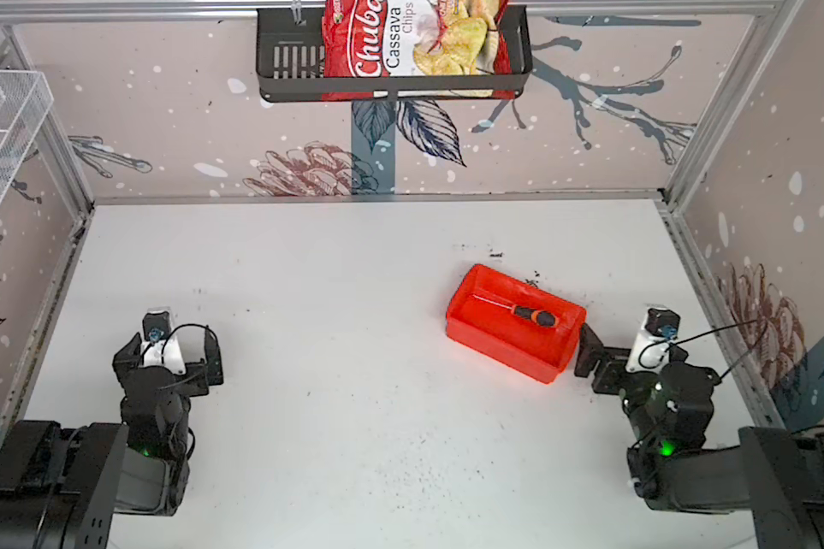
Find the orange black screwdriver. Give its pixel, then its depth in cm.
(544, 319), 102.4 cm
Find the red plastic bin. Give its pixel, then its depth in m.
(517, 324), 1.046 m
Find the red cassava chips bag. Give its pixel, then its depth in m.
(376, 24), 0.892 m
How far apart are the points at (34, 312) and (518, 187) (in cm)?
95.6
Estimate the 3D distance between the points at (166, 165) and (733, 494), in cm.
103.8
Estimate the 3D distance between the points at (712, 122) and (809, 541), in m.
0.864
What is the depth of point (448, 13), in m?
0.868
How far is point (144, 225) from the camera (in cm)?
122.4
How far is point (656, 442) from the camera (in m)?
0.727
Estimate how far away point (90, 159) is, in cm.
120.5
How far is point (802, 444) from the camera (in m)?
0.531
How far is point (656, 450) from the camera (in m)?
0.730
